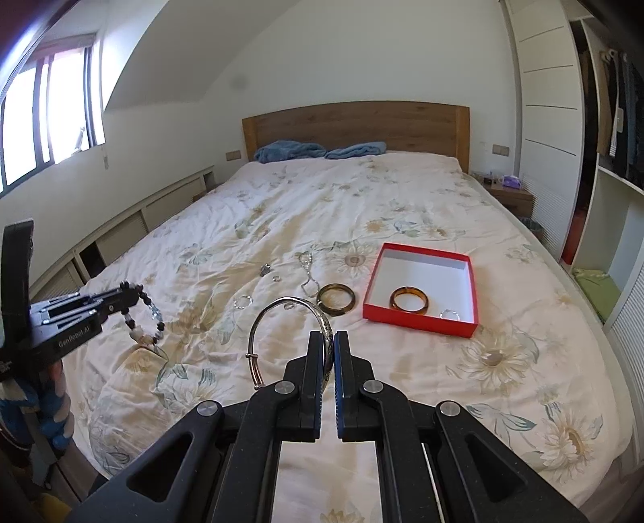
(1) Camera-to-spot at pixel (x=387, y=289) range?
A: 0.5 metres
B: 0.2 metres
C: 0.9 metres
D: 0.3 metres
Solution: A: 0.5 metres
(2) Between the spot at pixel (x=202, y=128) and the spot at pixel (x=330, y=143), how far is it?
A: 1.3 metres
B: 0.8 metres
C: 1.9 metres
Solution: A: 1.3 metres
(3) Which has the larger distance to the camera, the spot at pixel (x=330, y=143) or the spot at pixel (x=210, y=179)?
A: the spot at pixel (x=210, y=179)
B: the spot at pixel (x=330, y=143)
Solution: A: the spot at pixel (x=210, y=179)
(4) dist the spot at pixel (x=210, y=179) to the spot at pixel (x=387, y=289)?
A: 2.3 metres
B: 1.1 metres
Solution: A: 2.3 metres
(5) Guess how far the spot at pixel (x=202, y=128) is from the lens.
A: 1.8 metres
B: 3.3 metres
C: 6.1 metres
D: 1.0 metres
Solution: A: 1.8 metres
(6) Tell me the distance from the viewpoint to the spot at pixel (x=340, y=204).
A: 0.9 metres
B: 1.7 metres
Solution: A: 0.9 metres
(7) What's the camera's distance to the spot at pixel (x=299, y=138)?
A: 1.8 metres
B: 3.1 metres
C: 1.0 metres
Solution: A: 1.8 metres
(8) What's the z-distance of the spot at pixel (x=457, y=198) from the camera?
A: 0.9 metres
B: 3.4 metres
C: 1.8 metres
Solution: A: 0.9 metres
